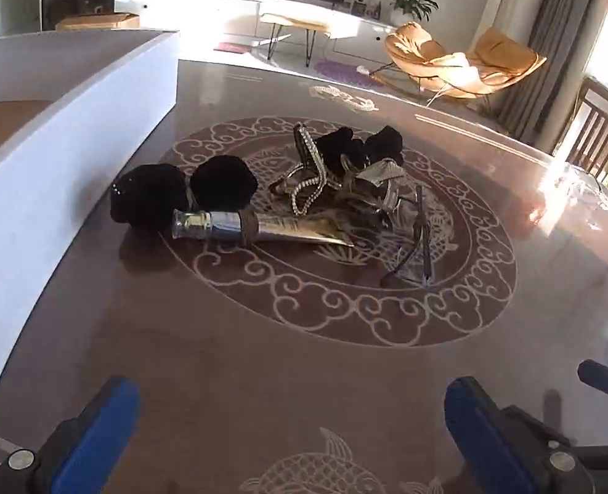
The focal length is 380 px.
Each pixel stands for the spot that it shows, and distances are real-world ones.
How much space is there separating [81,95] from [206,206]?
124 millimetres

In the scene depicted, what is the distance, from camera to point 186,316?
22.3 centimetres

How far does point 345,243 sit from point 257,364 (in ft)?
0.43

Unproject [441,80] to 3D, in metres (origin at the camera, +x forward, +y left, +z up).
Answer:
(1.801, -0.736, 0.894)

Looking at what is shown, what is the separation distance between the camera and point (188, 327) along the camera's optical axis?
0.715 ft

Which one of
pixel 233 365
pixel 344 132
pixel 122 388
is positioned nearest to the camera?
pixel 122 388

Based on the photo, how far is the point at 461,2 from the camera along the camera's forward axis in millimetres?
2364

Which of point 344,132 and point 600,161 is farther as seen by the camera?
point 600,161

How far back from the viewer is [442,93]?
1874mm

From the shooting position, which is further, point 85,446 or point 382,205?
point 382,205

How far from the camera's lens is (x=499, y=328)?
271 millimetres

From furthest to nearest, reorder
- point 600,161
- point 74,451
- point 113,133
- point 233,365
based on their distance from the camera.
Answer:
1. point 600,161
2. point 113,133
3. point 233,365
4. point 74,451

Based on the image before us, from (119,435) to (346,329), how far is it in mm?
172

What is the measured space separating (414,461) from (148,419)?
14.7 centimetres

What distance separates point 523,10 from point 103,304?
10.173 ft

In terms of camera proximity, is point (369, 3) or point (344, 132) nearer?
point (344, 132)

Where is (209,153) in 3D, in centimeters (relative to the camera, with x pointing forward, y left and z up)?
(36.9, 9.5, 9.6)

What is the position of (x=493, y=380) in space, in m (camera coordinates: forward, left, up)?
(0.232, -0.135, -0.091)

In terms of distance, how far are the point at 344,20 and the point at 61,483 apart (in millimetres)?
2964

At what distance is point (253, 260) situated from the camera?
0.27 meters

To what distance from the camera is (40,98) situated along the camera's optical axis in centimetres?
40.4

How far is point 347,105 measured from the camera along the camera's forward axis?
1.803ft

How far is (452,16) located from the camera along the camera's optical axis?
8.049 feet
